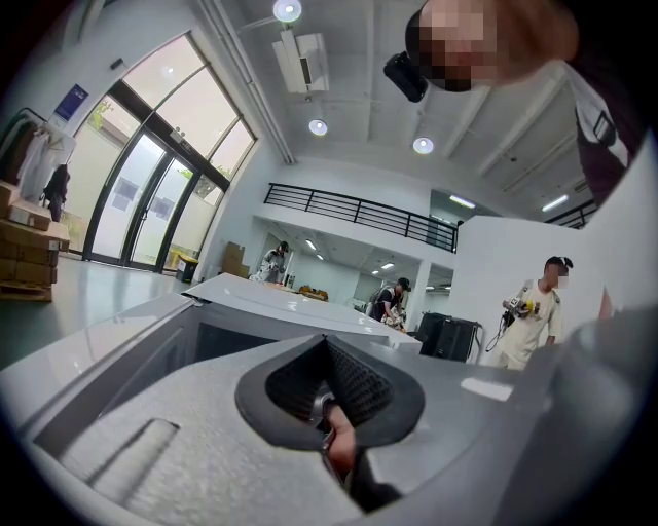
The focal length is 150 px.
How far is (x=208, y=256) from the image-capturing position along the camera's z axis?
3.064 m

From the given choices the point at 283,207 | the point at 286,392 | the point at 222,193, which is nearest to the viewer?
the point at 286,392

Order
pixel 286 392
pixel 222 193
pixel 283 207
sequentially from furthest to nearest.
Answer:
1. pixel 283 207
2. pixel 222 193
3. pixel 286 392

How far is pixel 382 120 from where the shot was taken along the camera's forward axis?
124.06 inches

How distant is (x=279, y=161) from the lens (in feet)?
14.493

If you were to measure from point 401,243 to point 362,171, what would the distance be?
238.0 cm

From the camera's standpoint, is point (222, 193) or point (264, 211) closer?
point (222, 193)

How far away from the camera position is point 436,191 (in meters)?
3.844

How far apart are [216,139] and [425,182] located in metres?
5.490

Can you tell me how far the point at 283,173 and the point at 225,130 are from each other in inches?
83.10

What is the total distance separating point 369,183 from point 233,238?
395.8cm

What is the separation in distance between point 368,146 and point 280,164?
289.8 centimetres

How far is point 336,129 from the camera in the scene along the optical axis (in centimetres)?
383.4

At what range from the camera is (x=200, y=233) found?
299.1 centimetres

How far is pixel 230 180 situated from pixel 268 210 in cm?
132.1

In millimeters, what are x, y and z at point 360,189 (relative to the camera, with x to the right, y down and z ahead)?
(931, -1974, 3990)

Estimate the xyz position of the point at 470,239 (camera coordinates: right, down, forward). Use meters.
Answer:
(3.475, -0.519, 2.948)

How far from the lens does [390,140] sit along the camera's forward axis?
3673mm

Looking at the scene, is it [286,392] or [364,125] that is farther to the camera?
[364,125]

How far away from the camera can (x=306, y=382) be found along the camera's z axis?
7.9 cm

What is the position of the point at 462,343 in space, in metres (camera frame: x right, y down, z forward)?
(2.209, 1.345, 1.876)

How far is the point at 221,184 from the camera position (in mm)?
3087
